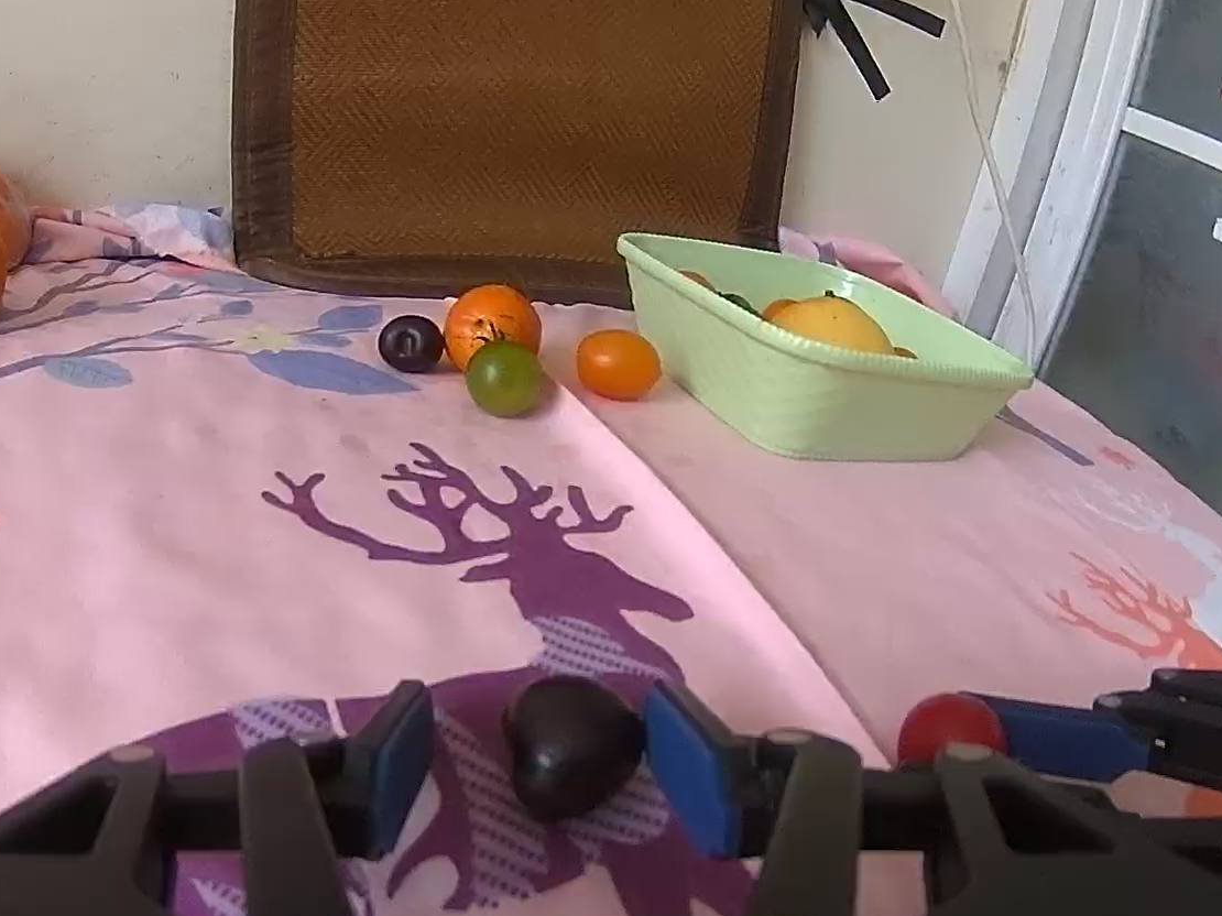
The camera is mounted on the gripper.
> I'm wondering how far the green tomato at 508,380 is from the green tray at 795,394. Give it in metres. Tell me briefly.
The distance is about 0.110 m.
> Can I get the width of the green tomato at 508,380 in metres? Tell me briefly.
Looks like 0.028 m.
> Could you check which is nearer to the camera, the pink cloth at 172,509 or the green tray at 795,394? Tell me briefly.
the pink cloth
